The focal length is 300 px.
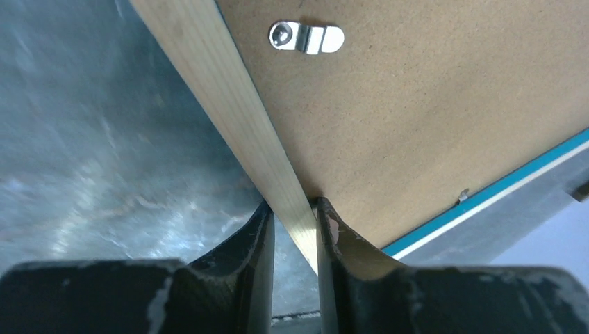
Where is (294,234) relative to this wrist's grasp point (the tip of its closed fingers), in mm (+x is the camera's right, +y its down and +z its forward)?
(0, 17, 12)

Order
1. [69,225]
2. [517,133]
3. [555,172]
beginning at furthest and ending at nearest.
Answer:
1. [555,172]
2. [517,133]
3. [69,225]

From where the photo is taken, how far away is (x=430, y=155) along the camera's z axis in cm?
17.4

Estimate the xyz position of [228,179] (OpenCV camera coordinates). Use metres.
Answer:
(-0.030, 0.005, 0.128)

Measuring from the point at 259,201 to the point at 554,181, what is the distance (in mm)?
412

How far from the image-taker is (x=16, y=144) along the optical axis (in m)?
0.08

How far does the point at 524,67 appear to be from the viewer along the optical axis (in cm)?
15.1

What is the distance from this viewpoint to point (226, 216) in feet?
0.47

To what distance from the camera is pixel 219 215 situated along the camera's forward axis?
140 millimetres

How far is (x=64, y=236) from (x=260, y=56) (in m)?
0.10

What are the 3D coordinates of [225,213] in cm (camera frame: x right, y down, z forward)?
(-3.5, 2.1, 14.2)

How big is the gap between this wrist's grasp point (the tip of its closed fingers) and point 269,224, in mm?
34

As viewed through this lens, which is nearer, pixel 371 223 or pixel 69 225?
pixel 69 225

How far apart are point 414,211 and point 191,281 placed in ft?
0.69

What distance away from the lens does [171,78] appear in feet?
0.29

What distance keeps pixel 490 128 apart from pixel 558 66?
0.04 m

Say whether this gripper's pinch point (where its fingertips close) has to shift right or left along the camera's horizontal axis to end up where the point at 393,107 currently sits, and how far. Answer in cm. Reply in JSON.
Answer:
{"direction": "right", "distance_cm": 4.3}

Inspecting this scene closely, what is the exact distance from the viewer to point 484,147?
0.20 meters

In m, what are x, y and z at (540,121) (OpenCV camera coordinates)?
(0.169, -0.033, 0.208)

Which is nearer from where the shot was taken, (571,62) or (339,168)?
(339,168)

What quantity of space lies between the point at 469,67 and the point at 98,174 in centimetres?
15.4

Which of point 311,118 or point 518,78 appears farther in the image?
point 518,78

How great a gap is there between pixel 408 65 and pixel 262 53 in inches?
2.37

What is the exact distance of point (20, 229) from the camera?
101 millimetres

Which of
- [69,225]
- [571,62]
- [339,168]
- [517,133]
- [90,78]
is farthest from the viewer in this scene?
[517,133]

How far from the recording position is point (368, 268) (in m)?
0.07

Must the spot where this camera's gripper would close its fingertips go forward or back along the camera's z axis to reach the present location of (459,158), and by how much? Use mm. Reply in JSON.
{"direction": "forward", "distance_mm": 43}
